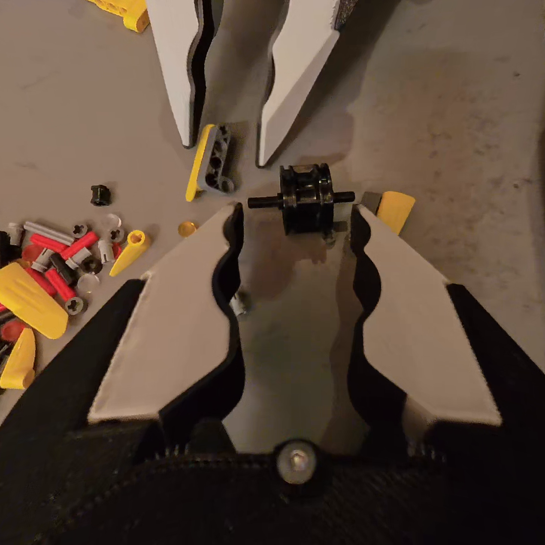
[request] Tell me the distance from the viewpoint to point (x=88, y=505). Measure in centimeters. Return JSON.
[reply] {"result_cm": 5.3}
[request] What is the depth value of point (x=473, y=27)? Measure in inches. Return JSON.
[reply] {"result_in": 7.3}
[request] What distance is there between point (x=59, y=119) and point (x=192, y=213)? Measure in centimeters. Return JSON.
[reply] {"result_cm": 8.6}
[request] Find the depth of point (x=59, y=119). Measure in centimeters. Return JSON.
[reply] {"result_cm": 17.8}
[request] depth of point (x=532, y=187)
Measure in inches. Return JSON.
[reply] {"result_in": 6.4}
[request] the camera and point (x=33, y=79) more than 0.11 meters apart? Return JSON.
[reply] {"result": true}
